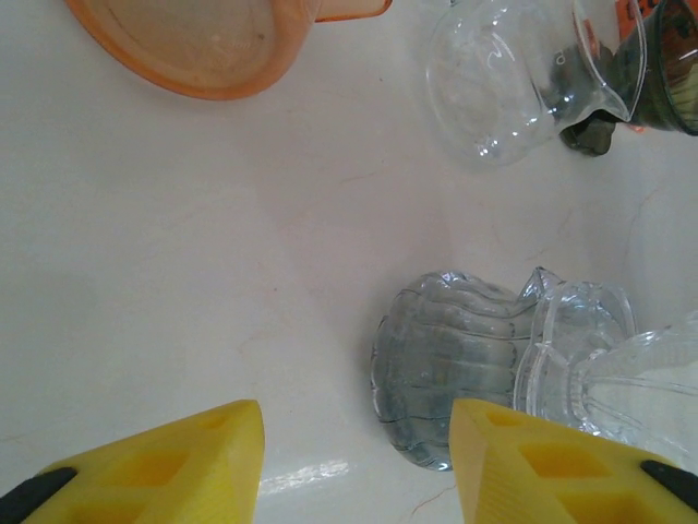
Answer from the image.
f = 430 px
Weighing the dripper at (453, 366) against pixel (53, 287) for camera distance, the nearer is pixel (53, 287).
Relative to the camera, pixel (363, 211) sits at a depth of 23.8 cm.
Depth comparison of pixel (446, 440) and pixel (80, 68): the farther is pixel (446, 440).
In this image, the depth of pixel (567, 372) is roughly 15.8 cm.
